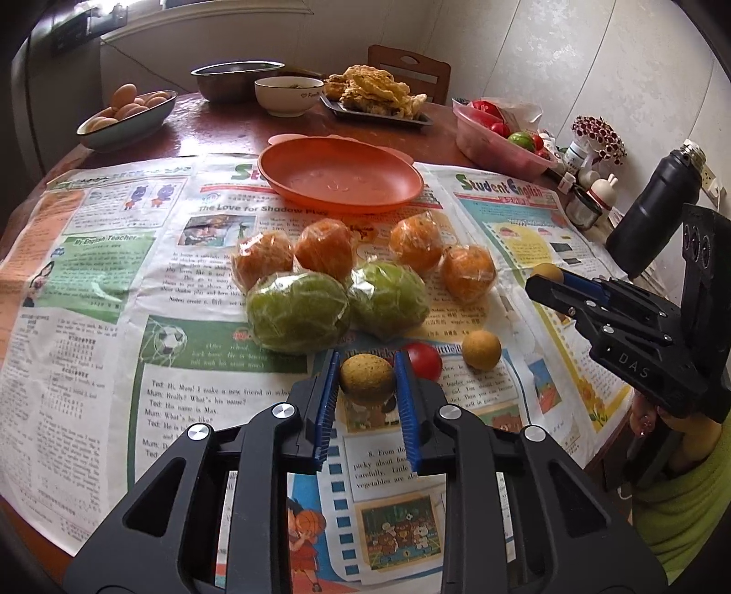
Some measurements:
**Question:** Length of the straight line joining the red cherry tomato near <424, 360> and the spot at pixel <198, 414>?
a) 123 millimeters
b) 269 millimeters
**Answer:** a

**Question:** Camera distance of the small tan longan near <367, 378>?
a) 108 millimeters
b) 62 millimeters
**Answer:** a

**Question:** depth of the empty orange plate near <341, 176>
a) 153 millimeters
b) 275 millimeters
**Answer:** b

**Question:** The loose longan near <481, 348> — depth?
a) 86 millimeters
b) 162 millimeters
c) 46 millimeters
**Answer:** b

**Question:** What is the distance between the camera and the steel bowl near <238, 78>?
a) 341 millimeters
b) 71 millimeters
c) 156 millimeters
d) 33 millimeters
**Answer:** a

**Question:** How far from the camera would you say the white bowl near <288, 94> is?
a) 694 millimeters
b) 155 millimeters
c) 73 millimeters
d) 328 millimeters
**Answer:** d

